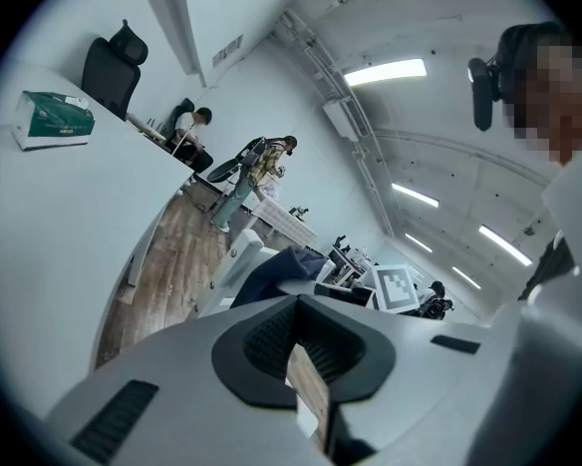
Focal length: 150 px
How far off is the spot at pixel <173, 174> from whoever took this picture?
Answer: 0.37 meters
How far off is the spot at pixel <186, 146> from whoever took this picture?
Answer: 1.69 meters
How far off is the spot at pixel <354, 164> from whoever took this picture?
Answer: 3.65 meters
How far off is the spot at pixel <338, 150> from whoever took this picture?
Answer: 3.26 meters
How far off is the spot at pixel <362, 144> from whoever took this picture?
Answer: 2.86 meters
